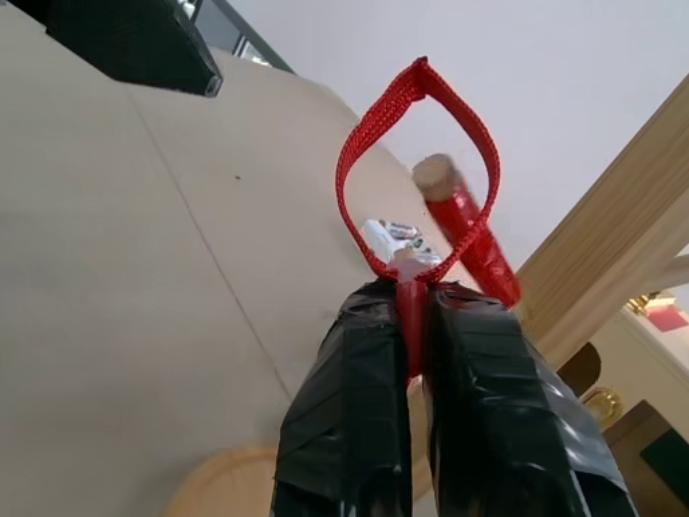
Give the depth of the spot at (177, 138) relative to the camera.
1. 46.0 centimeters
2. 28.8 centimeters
1
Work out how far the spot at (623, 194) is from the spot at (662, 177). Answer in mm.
10 millimeters
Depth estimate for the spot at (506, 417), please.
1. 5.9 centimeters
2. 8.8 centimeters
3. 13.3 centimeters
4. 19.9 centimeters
1
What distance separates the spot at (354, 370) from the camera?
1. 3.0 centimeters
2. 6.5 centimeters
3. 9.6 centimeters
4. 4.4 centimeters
2
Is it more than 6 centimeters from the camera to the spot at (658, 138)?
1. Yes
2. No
1
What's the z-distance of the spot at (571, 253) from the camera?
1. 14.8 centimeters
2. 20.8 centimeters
1
